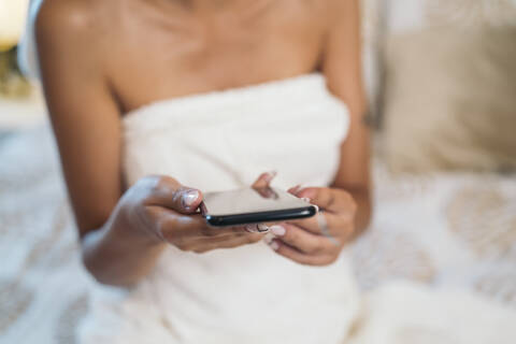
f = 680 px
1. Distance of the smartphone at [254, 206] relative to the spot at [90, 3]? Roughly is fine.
approximately 13 inches
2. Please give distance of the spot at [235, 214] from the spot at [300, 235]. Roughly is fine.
approximately 4 inches
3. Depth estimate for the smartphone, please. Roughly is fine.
approximately 18 inches
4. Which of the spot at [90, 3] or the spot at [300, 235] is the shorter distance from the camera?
the spot at [300, 235]
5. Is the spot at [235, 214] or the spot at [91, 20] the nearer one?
the spot at [235, 214]
